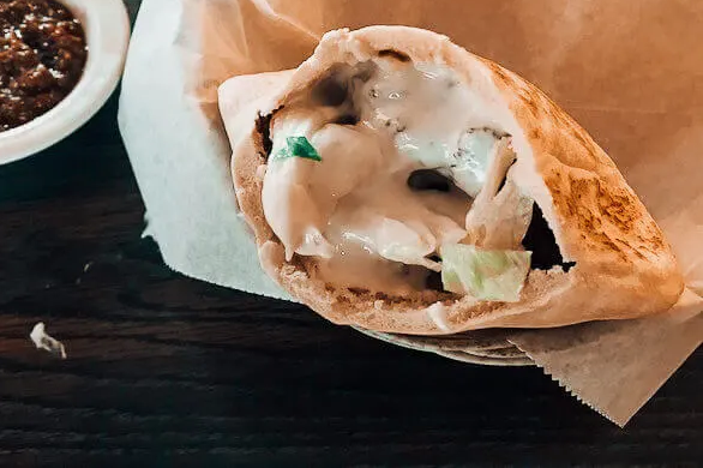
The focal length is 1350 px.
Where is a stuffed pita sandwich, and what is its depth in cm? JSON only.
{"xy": [434, 192], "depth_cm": 44.5}
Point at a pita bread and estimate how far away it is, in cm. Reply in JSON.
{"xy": [547, 178], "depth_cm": 41.0}
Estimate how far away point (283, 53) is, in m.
0.527
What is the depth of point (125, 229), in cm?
52.3
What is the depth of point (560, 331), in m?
0.444
